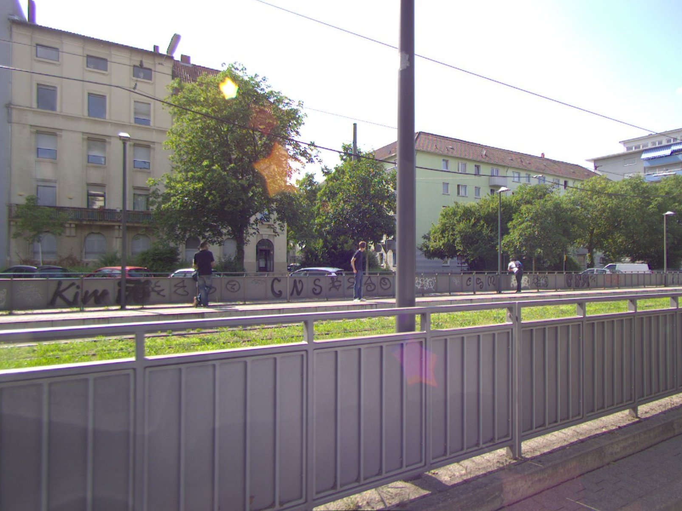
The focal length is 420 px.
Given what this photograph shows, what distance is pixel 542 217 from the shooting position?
106 feet

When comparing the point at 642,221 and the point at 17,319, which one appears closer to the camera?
the point at 17,319

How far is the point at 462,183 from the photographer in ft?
173

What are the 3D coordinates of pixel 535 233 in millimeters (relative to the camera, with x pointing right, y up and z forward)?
(14928, 1592, 31366)

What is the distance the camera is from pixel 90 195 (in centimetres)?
3396

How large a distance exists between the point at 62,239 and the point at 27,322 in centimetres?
2774

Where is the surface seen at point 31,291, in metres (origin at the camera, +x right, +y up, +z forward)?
(-7.71, -0.88, 10.94)

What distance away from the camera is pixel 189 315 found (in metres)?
10.3

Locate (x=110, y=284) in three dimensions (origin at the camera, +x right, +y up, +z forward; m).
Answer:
(-6.21, -0.75, 11.69)

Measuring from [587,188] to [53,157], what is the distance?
47.6 metres

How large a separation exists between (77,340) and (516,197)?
37.5 meters

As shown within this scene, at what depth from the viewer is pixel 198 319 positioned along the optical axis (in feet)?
34.1

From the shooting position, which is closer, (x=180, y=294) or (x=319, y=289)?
(x=180, y=294)

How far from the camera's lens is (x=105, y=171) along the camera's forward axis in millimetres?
33923

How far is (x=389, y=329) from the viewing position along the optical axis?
930 cm

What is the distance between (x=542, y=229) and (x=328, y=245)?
16.6 meters

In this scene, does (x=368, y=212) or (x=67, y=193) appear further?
(x=67, y=193)

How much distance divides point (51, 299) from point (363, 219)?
16.7 meters

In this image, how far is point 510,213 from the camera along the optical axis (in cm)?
3791

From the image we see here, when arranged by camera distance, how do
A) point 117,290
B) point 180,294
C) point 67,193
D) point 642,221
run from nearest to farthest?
point 117,290 → point 180,294 → point 67,193 → point 642,221

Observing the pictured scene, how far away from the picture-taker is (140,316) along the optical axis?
9.80 metres

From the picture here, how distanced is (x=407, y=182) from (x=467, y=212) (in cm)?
3745

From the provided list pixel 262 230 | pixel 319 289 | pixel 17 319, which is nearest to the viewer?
pixel 17 319
